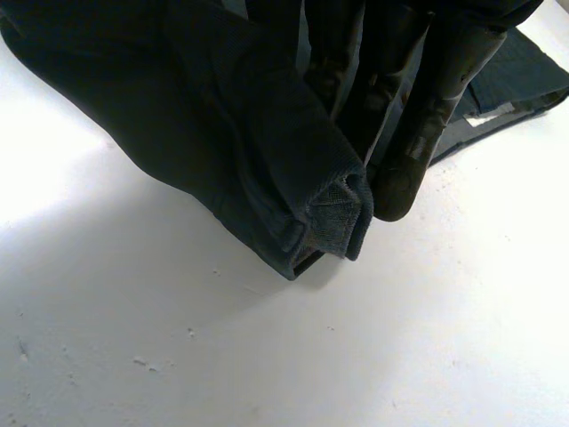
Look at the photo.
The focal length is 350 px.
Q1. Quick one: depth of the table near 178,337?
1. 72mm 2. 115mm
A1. 2

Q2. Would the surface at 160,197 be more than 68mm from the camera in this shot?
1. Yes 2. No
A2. 1

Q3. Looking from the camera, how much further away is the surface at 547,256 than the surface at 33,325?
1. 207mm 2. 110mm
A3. 2

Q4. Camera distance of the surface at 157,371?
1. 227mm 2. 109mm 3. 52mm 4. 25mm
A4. 2

